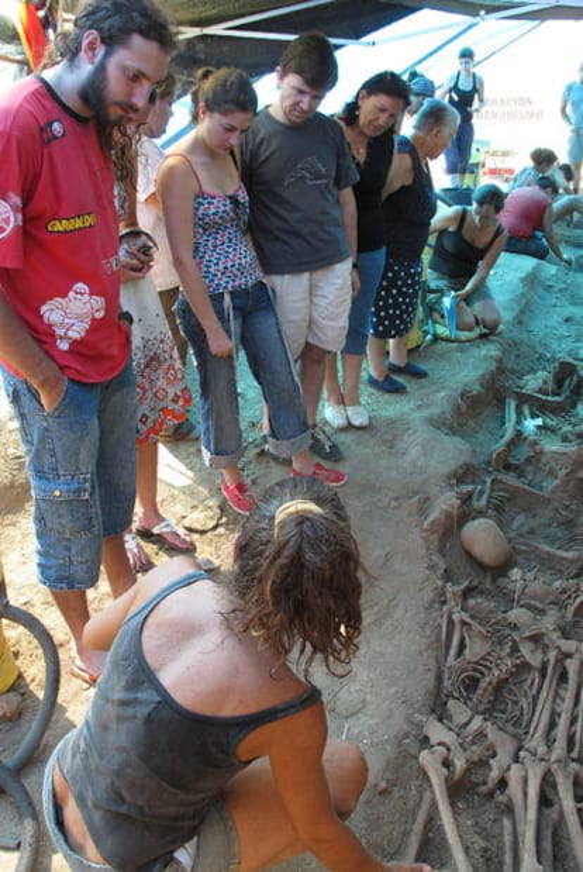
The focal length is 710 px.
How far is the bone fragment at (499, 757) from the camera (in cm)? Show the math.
Opposite edges: (489, 722), (489, 792)
True size ≈ 24.7 cm
Size in pixels = 792 - 722 = 70 px
Distance from the camera = focal length * true size / size in pixels = 710 * 24.7 / 70 = 250.5 cm
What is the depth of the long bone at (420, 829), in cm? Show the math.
Opposite edges: (431, 791), (408, 861)
True size ≈ 23.0 cm
Size in pixels = sqrt((431 - 408)^2 + (861 - 791)^2) = 74 px
Distance from the camera = focal length * true size / size in pixels = 710 * 23.0 / 74 = 220.7 cm
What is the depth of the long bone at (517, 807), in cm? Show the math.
Opposite edges: (519, 762), (519, 864)
True size ≈ 33.7 cm
Size in pixels = 864 - 762 = 102 px
Distance from the camera = focal length * true size / size in pixels = 710 * 33.7 / 102 = 234.6 cm
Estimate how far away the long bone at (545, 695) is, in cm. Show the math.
Opposite edges: (558, 652), (533, 751)
True size ≈ 37.8 cm
Size in pixels = sqrt((558 - 533)^2 + (751 - 652)^2) = 102 px
Distance from the camera = focal length * true size / size in pixels = 710 * 37.8 / 102 = 263.1 cm
